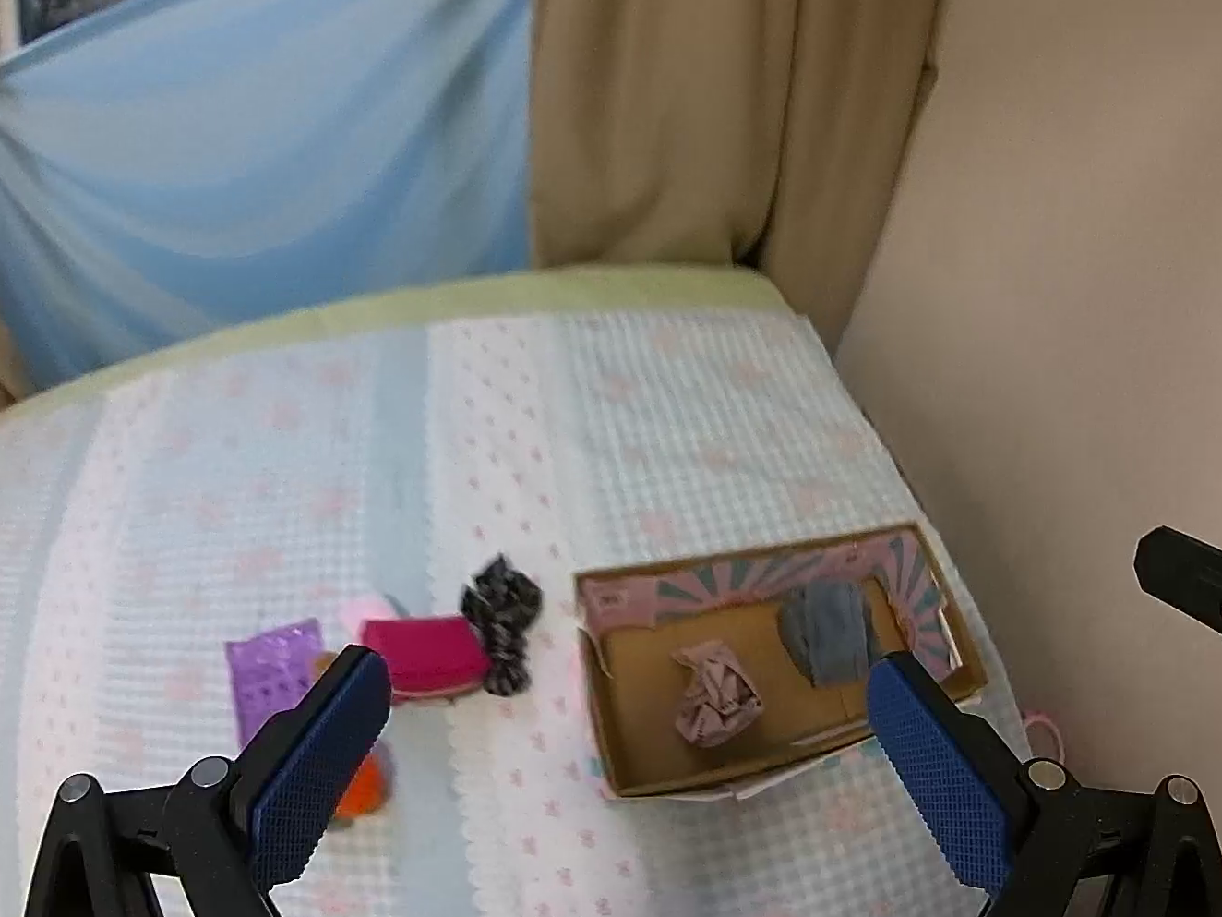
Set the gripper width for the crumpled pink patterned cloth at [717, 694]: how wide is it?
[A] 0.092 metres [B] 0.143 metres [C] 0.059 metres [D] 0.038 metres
C
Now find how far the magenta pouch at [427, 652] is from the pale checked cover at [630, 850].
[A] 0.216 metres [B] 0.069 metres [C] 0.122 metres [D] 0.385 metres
A
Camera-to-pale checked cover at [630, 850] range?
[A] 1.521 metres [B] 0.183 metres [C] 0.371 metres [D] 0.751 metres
C
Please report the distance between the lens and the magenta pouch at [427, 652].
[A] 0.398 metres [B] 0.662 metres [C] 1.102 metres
A
